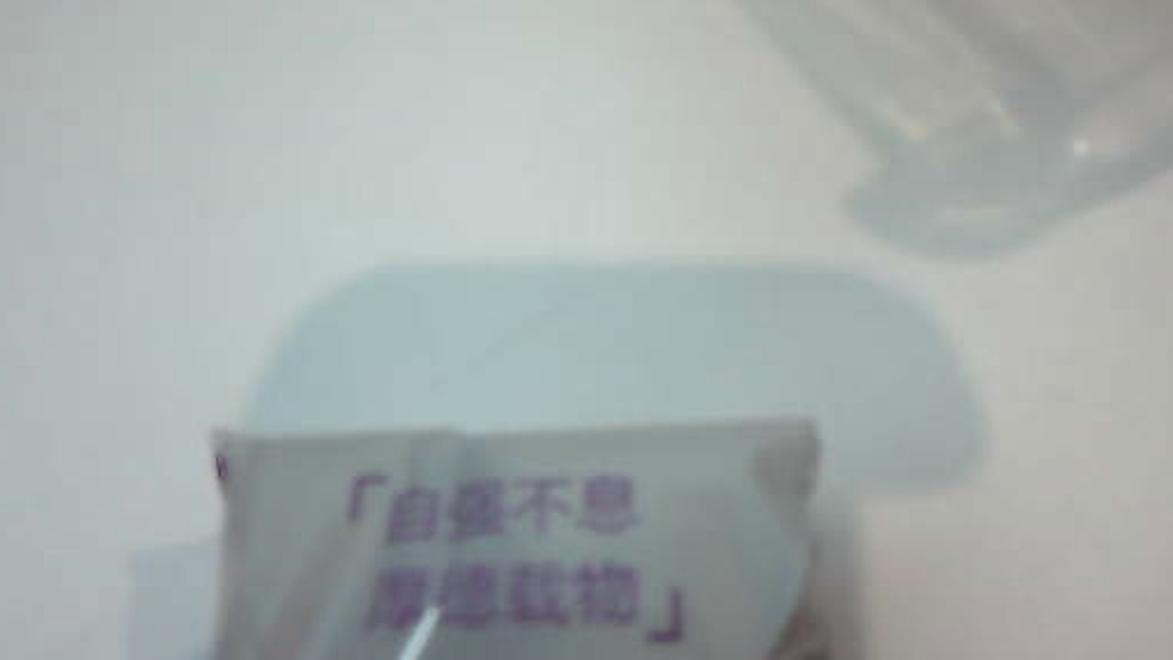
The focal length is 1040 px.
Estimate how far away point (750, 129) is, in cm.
14.2
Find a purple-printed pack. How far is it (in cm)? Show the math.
Position in the image: (509, 571)
Edges: (224, 603), (806, 603)
Span in the image = 806 - 224 = 582 px
Actual span ~ 4.6 cm
Distance = focal length * actual span / span in the image = 1040 * 4.6 / 582 = 8.2 cm
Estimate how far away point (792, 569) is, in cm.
8.6
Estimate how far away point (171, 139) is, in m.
0.135
